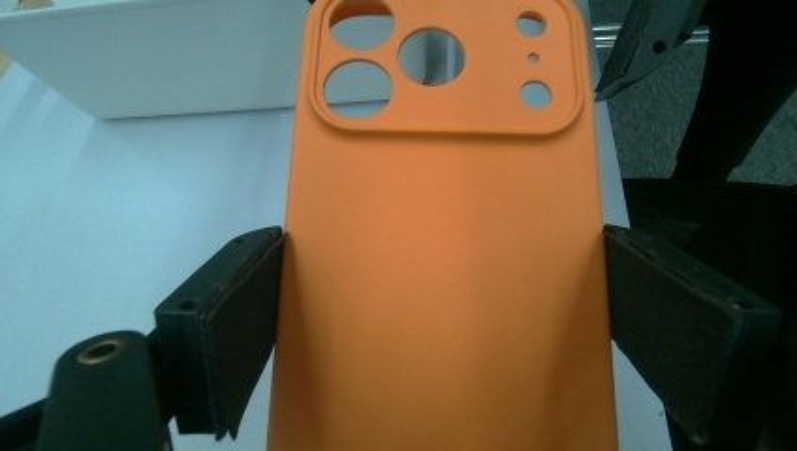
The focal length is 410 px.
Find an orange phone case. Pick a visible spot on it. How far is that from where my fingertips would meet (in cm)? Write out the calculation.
Where the fingertips would meet: at (433, 252), depth ~ 11.4 cm
Orange phone case: at (444, 354), depth ~ 8.1 cm
Forward = object depth - fingertip depth = 8.1 - 11.4 = -3.3 cm
Right of the fingertips ~ 0.0 cm
Down from the fingertips ~ 1.8 cm
Straight-line distance = sqrt(forward**2 + right**2 + down**2) = sqrt((-3.3)**2 + 0.0**2 + 1.8**2) = 3.8 cm
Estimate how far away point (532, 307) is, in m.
0.083
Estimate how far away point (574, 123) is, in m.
0.091
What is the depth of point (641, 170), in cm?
103.9
